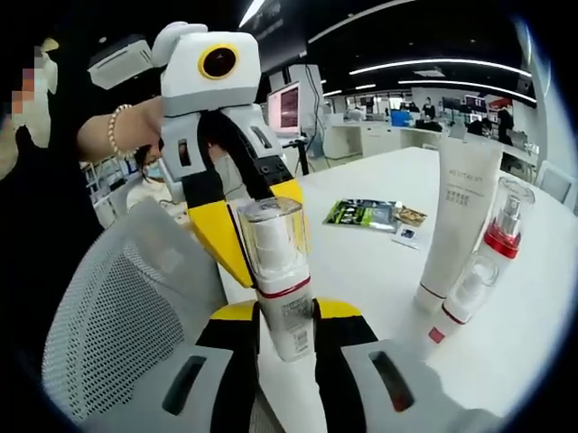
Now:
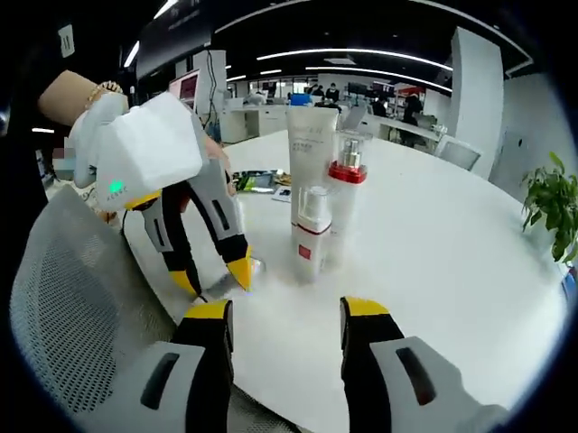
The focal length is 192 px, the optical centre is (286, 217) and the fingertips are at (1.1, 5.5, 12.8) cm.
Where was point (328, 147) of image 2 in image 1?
[487, 203]
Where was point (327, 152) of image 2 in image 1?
[485, 208]
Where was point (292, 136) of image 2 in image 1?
[445, 181]
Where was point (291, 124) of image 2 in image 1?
[446, 165]
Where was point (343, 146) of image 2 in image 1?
[504, 205]
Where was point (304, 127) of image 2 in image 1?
[462, 172]
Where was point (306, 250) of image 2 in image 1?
[439, 334]
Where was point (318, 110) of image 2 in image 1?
[479, 149]
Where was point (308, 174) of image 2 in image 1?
[460, 235]
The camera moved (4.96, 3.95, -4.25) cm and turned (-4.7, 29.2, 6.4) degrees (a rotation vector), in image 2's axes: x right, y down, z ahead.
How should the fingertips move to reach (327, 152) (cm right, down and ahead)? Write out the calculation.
Match in image 1: (485, 208)
Lens distortion: large, but it has little effect on this depth
Without the rotation = (485, 208) rotated by (4.7, -29.2, -6.4) degrees = (343, 185)
Shift in y = 185 - 152 = 33 px
Pixels from centre = 185 - 217 = -32 px
Depth = (focal length * move down - pixels from centre * move ahead) / shift = (192 * 3.95 - (-32) * (-4.25)) / 33 = (758.4 - 136) / 33 = 622.4 / 33 = 18.9 cm
Right of the camera: about 4.3 cm
Down from the camera: about -6.8 cm
Offset = (right, down, depth) - fingertips = (4.3, -6.8, 18.9) - (1.1, 5.5, 12.8) = (3.2, -12.3, 6.1) cm
Would the fingertips close on that exact spot? no
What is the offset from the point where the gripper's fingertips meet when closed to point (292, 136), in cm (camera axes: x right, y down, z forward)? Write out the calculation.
Match in image 1: (445, 181)
Lens distortion: too large to triangulate
Estimated depth: about 20.5 cm
Right of the camera: about 0.7 cm
Down from the camera: about -9.2 cm
Offset = (right, down, depth) - fingertips = (0.7, -9.2, 20.5) - (1.1, 5.5, 12.8) = (-0.4, -14.7, 7.7) cm
Would the fingertips close on that exact spot? no
